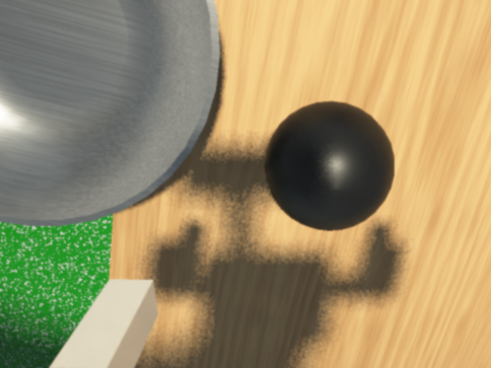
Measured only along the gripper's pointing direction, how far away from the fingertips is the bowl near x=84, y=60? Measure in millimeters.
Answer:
roughly 117 millimeters
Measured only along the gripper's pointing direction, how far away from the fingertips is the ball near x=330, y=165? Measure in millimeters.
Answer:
roughly 66 millimeters
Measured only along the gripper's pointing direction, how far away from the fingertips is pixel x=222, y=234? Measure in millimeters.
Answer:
roughly 119 millimeters
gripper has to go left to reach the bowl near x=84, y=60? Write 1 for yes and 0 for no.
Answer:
1
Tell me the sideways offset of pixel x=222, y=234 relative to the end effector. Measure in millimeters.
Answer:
left by 54 millimeters
